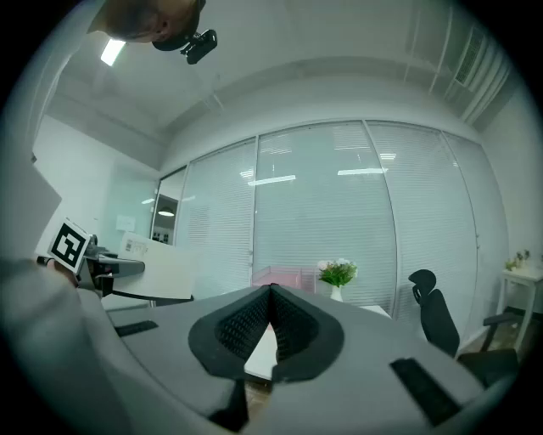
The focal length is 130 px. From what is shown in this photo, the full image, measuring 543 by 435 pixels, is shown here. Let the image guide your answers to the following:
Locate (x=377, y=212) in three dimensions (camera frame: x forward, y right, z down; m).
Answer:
(0.765, 0.751, -0.031)

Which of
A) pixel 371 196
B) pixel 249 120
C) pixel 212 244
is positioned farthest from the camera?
pixel 249 120

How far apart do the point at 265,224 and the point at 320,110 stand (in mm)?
1380

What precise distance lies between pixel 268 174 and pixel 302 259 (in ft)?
2.50

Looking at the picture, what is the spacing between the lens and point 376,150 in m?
0.85

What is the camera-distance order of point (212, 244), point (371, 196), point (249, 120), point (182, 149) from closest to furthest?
1. point (371, 196)
2. point (212, 244)
3. point (249, 120)
4. point (182, 149)

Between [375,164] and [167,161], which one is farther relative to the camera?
[167,161]

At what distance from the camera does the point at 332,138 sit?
3.284ft

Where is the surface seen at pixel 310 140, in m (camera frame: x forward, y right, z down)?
(1.060, 0.362, -0.710)

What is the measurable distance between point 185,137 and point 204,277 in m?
2.38

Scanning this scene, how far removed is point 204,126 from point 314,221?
7.454 feet

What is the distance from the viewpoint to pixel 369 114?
0.94m

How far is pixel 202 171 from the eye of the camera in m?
1.44

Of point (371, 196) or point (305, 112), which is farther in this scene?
point (305, 112)

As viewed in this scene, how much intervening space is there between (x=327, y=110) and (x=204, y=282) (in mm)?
2184

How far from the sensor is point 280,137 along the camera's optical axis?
1.18m

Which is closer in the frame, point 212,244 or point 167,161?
point 212,244

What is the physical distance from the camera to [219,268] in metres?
1.06

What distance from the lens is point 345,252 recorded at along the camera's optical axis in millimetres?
782

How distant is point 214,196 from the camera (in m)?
1.27

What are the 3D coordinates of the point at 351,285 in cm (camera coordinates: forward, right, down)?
(72.0, 53.5, 45.5)

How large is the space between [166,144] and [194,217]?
2206 mm

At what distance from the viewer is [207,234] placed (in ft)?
3.89
